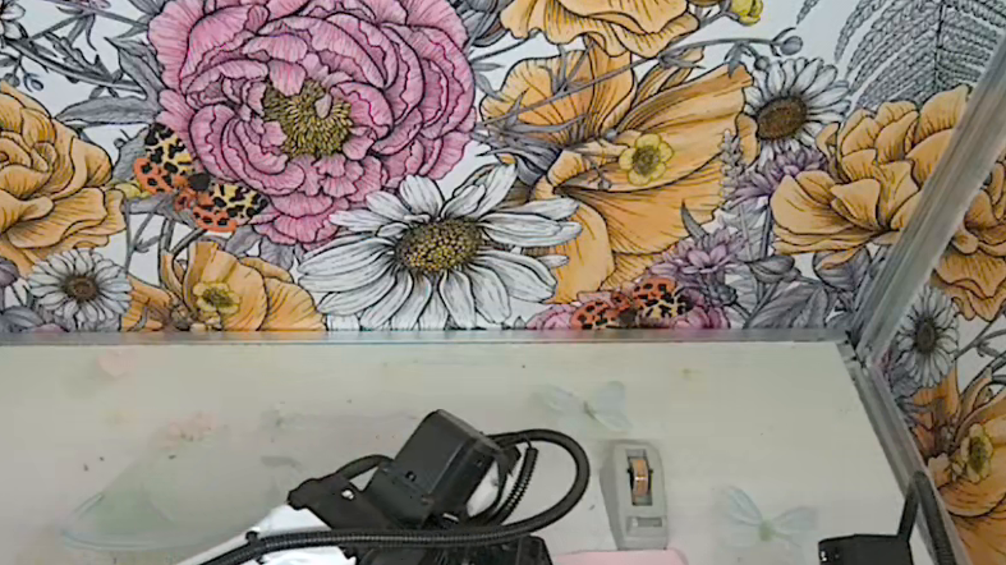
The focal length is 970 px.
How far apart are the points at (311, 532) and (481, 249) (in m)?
0.67
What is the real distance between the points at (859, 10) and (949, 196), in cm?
26.6
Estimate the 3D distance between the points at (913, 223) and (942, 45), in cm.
22.2
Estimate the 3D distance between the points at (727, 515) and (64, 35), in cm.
86.7
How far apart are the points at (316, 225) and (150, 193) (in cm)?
19.6
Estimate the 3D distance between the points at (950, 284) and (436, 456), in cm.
80.5
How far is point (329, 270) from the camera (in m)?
1.21
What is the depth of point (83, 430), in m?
1.18
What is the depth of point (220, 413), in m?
1.17
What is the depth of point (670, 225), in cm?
116.5
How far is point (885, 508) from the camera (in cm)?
109.1
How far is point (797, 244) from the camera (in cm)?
119.1
